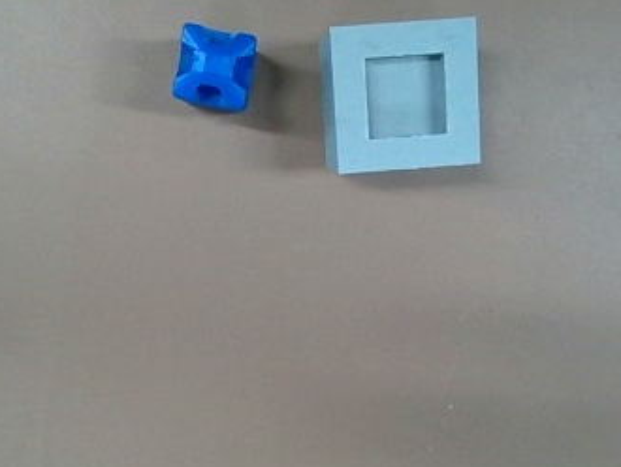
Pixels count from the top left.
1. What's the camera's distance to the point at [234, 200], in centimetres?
Roughly 53.0 centimetres from the viewpoint.
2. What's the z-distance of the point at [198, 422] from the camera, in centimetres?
Estimated at 54.6 centimetres.
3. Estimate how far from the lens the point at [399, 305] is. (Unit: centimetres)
Around 55.1 centimetres.
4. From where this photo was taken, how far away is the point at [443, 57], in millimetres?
Somewhere near 455 millimetres.
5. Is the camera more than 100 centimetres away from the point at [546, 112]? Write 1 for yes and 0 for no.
0
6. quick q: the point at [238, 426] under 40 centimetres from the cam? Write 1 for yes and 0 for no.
0
